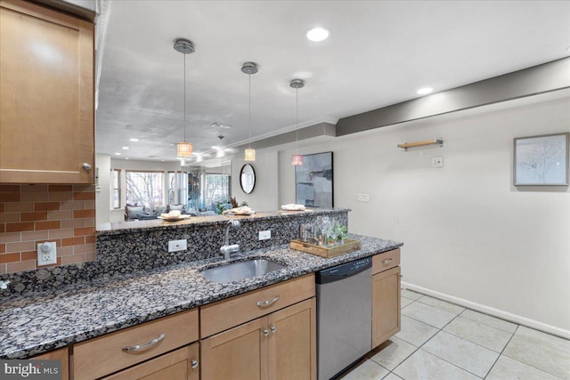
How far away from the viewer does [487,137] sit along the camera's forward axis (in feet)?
9.02

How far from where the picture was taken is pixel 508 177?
2615mm

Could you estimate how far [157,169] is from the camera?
935cm

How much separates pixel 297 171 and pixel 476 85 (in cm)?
300

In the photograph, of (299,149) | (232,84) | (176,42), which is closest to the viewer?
(176,42)

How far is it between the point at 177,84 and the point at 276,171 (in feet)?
9.95

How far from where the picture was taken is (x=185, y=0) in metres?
1.41

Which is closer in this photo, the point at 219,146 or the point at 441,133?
the point at 441,133

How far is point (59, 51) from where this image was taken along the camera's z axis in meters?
1.13

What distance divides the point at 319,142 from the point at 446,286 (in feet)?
9.05

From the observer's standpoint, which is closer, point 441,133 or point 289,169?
point 441,133

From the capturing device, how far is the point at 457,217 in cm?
299

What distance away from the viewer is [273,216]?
2.20 metres

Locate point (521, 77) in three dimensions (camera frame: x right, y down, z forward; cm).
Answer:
(205, -97, 225)

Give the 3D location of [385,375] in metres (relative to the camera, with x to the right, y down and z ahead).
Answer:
(0.74, 1.37, 1.91)

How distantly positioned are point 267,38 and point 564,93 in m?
2.53

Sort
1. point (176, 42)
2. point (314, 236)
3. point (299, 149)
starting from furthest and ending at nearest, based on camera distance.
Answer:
point (299, 149)
point (314, 236)
point (176, 42)

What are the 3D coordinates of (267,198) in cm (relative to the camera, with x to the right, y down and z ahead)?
(-38, 18, 566)

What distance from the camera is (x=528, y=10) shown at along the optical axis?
1505 mm

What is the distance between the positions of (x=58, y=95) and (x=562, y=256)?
3.85 metres

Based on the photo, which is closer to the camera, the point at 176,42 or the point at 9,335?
the point at 9,335

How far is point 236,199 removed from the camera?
6773mm

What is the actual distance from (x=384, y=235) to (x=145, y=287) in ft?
10.5
